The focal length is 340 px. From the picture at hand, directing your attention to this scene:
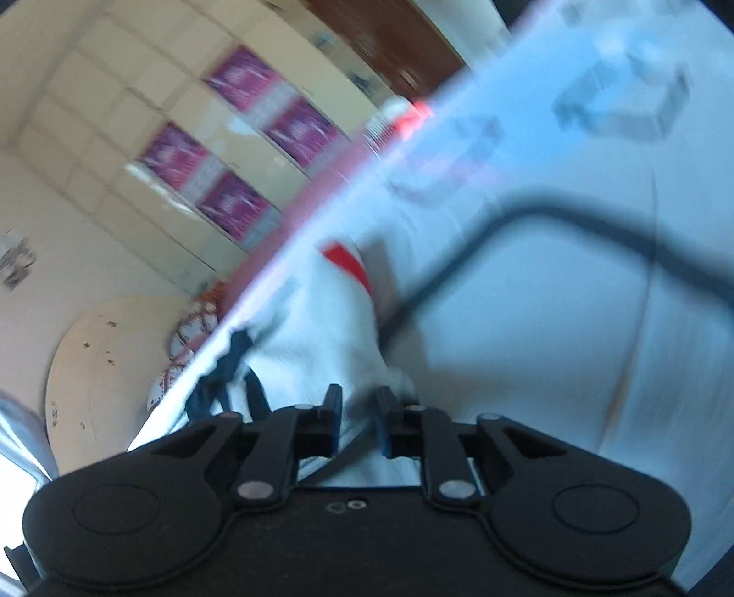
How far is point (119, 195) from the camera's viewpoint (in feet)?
6.612

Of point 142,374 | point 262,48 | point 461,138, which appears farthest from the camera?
point 262,48

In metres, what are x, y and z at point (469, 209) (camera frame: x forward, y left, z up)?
(0.204, -0.068, 0.068)

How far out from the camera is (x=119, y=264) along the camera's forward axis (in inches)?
80.31

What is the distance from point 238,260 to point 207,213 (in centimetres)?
46.2

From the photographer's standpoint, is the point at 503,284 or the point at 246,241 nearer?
the point at 503,284

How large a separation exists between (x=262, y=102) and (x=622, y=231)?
256.0 centimetres

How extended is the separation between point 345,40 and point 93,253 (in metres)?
2.642

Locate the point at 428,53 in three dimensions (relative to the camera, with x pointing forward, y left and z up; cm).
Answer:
(248.7, -62.5, 246.4)

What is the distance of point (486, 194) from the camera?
0.654ft

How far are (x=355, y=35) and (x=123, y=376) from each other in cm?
311.0

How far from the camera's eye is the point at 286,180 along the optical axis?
238.4cm

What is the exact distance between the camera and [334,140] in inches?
91.72

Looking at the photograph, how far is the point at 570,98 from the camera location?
18.1 centimetres

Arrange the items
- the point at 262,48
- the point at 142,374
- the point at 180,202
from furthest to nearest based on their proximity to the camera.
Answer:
the point at 180,202 → the point at 262,48 → the point at 142,374

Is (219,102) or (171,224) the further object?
(171,224)

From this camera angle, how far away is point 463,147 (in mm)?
257

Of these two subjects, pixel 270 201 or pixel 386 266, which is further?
pixel 270 201

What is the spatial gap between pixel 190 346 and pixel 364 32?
288.6 centimetres

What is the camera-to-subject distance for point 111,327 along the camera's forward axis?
61.38 inches

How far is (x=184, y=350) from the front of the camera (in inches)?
60.73

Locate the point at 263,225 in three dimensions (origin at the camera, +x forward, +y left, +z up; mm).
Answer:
(2506, 755, 698)

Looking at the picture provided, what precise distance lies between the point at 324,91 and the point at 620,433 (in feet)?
8.715
